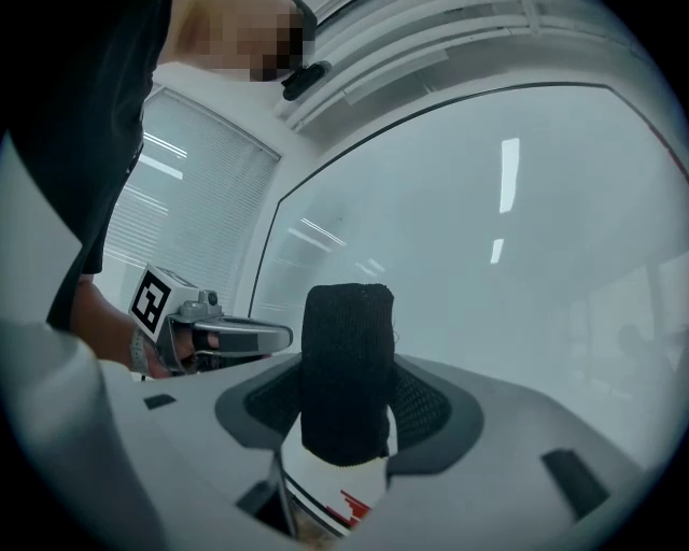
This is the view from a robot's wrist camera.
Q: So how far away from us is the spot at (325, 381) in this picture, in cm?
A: Somewhere near 8.5cm.
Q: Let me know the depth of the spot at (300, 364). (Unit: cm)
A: Approximately 9.0cm.
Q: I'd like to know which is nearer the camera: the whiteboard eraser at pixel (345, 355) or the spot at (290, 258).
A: The closer one is the whiteboard eraser at pixel (345, 355).
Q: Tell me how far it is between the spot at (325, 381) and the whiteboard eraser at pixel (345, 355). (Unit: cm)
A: My estimate is 2.0cm.
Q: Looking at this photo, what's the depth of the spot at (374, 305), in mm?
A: It's roughly 99mm from the lens.
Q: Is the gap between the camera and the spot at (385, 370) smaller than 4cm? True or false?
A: False.
